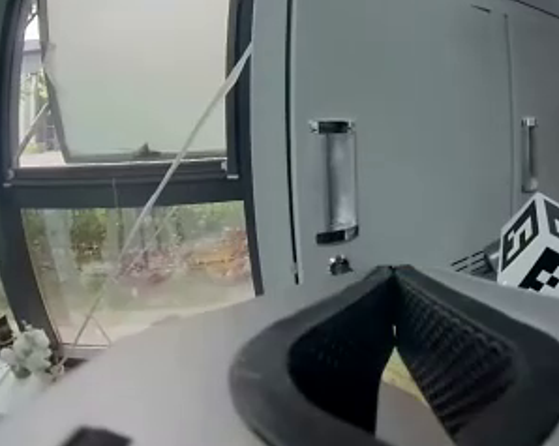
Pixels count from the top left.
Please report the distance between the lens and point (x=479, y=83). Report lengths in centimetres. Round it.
approximately 25 cm
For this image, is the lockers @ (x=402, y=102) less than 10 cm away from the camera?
no
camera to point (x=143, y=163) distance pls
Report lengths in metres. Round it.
approximately 0.99 m
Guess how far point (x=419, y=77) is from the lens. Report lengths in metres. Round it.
approximately 0.24 m
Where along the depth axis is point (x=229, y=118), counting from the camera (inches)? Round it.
approximately 35 in
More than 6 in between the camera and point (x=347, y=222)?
yes
